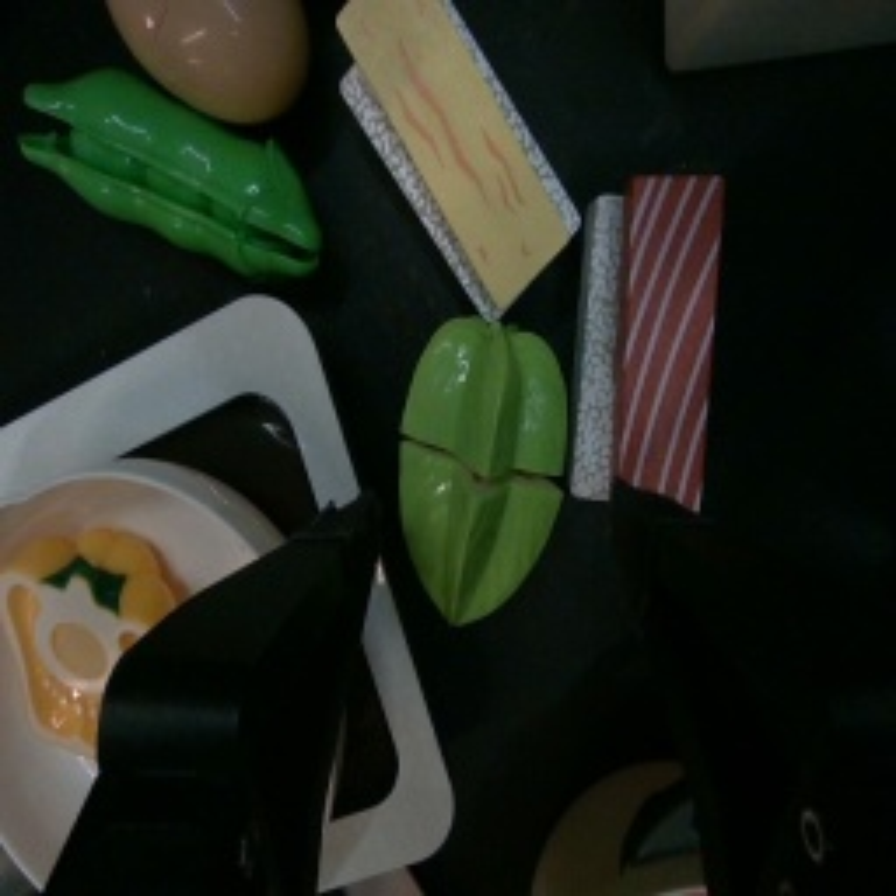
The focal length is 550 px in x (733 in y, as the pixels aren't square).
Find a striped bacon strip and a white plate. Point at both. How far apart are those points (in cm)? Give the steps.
Striped bacon strip: pixel (673, 232), depth ≈ 15.5 cm
White plate: pixel (190, 544), depth ≈ 16.4 cm
Offset in the image plane ≈ 15.6 cm
Depth offset = 16.4 - 15.5 = 0.9 cm
Straight-line distance = √(offset in the image plane² + depth offset²) = √(15.6² + 0.9²) = 15.6 cm
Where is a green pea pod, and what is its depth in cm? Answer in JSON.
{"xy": [131, 152], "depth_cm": 16.4}
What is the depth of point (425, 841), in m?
0.186
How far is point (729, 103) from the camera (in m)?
0.171
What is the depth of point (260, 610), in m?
0.088
